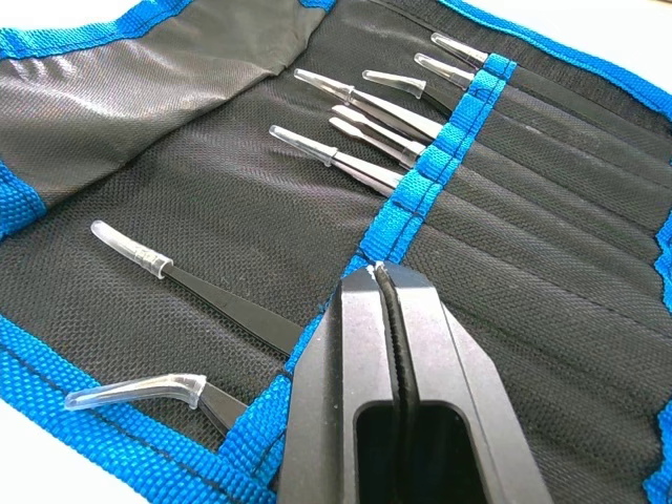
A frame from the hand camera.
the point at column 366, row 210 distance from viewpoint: 0.136 meters
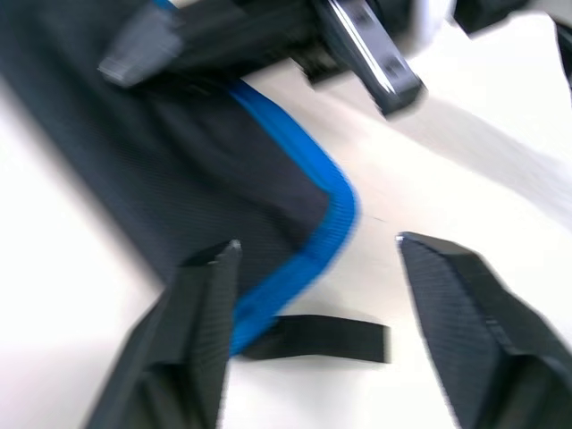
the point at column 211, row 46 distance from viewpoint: 0.122 meters
